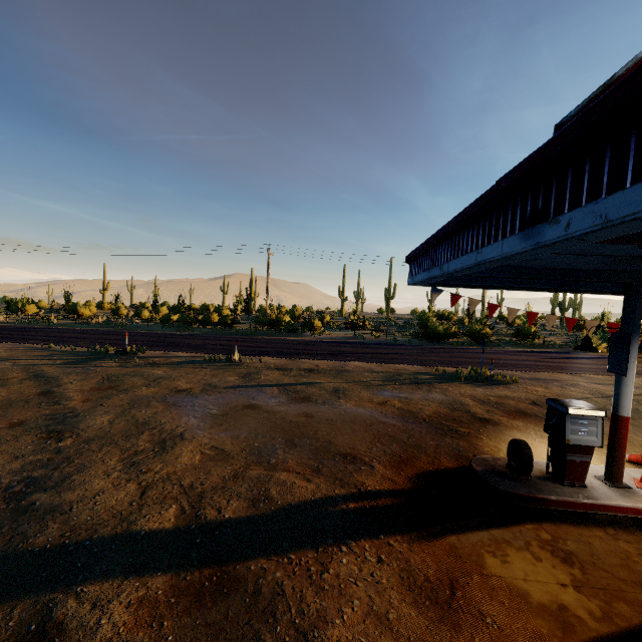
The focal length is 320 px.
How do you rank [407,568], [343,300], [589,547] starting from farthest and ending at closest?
[343,300] > [589,547] > [407,568]

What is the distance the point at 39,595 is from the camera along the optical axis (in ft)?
12.0

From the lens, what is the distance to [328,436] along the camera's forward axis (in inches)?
323

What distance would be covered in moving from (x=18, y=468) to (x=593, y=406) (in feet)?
36.3

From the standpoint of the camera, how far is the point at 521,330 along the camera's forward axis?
96.3ft

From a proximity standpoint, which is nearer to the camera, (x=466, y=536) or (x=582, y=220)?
(x=582, y=220)

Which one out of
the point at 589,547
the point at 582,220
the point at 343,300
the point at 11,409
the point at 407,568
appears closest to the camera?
the point at 582,220

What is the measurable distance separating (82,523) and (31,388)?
926cm

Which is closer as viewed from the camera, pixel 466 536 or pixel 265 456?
pixel 466 536

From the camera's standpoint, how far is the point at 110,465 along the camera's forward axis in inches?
253

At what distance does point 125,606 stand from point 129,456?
383 centimetres

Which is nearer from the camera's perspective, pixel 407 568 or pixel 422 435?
pixel 407 568

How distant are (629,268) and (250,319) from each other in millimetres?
42920

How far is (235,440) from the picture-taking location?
25.5ft

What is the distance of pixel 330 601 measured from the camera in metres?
3.71

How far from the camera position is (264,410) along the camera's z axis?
9859mm

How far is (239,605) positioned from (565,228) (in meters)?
4.92

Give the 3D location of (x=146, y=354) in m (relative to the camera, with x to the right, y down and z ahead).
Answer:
(-9.49, 1.83, 17.50)

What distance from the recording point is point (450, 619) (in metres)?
3.63

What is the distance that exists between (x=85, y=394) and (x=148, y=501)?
7.48 meters

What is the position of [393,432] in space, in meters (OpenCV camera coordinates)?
(1.96, 3.02, 8.66)

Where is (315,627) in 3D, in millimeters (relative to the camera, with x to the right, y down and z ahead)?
(-58, 3244, 3398)

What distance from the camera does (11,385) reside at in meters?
11.5
